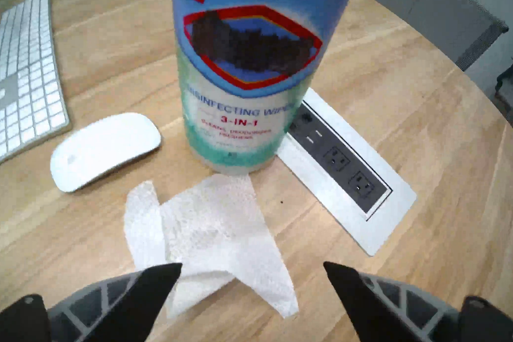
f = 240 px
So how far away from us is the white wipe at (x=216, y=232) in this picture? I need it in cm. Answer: 19.8
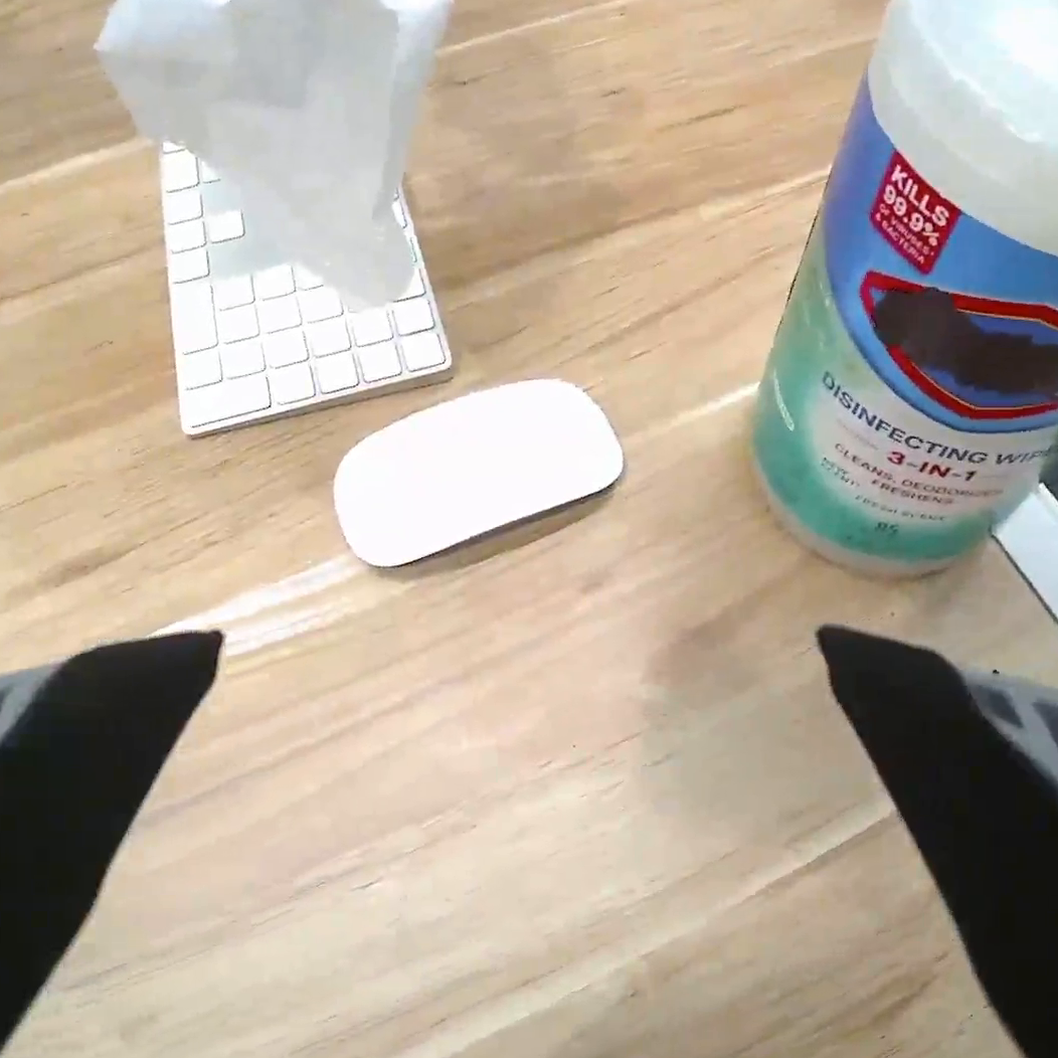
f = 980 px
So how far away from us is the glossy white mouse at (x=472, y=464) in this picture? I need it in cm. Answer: 37.3
